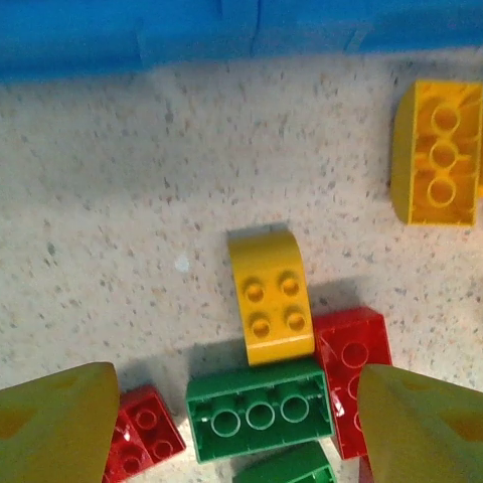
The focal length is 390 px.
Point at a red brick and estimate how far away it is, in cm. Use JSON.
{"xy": [351, 367], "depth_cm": 17.8}
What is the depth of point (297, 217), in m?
0.194
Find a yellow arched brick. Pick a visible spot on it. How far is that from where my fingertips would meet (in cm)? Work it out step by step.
Where the fingertips would meet: at (235, 384), depth ≈ 9.3 cm
Yellow arched brick: at (269, 302), depth ≈ 17.7 cm
Ahead = object depth - fingertip depth = 17.7 - 9.3 = 8.4 cm
Right of the fingertips ≈ 1.6 cm
Down from the fingertips ≈ -0.7 cm
Total distance = √(ahead² + right² + down²) = √(8.4² + 1.6² + (-0.7)²) = 8.6 cm
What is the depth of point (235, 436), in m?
0.180
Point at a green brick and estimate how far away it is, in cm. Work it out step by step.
Position in the image: (259, 411)
Edges: (191, 421), (328, 394)
Size in pixels = √((328 - 191)² + (421 - 394)²) = 140 px
Physical size ≈ 6.4 cm
Depth = focal length · physical size / size in pixels = 390 · 6.4 / 140 = 17.8 cm
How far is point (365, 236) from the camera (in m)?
0.196
